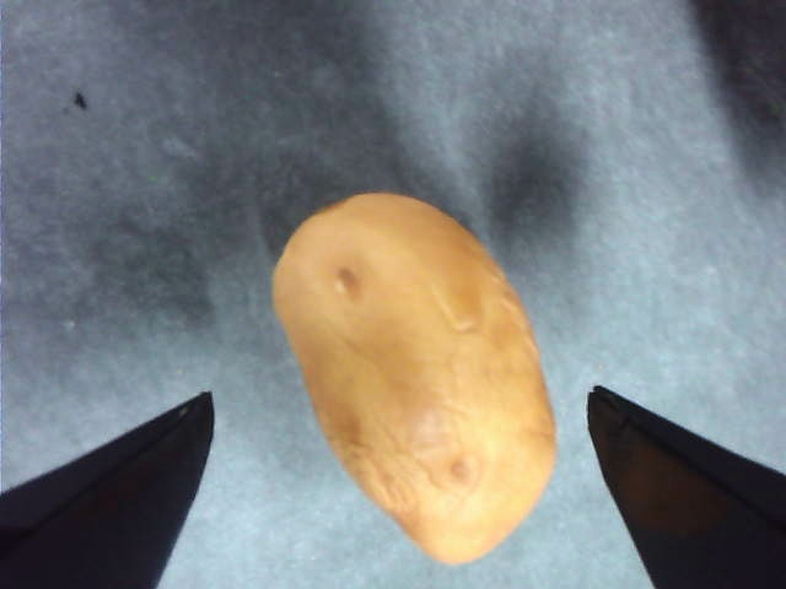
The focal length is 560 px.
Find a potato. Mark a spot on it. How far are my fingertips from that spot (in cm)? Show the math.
Where the fingertips would meet: at (402, 407), depth ≈ 13.3 cm
Potato: at (418, 369), depth ≈ 11.5 cm
Forward = object depth − fingertip depth = 11.5 − 13.3 = -1.8 cm
Right of the fingertips ≈ 0.3 cm
Down from the fingertips ≈ -1.1 cm
Distance = √(forward² + right² + down²) = √((-1.8)² + 0.3² + (-1.1)²) = 2.1 cm
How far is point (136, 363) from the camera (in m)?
0.157
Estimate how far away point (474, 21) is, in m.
0.166
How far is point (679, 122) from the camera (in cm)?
18.4
